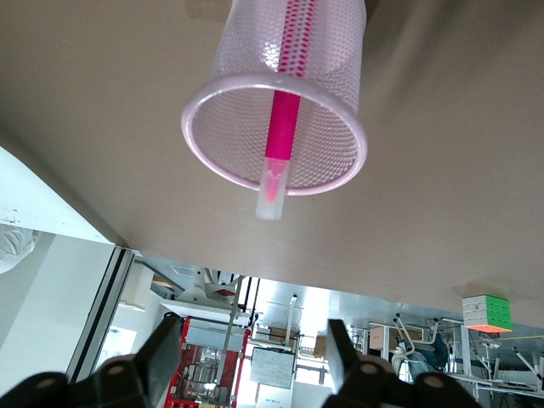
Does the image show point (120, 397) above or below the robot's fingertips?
Point (120, 397) appears below the robot's fingertips in the image.
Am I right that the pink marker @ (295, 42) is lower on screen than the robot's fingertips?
No.
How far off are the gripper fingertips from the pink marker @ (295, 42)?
The pink marker @ (295, 42) is 5.3 in away.
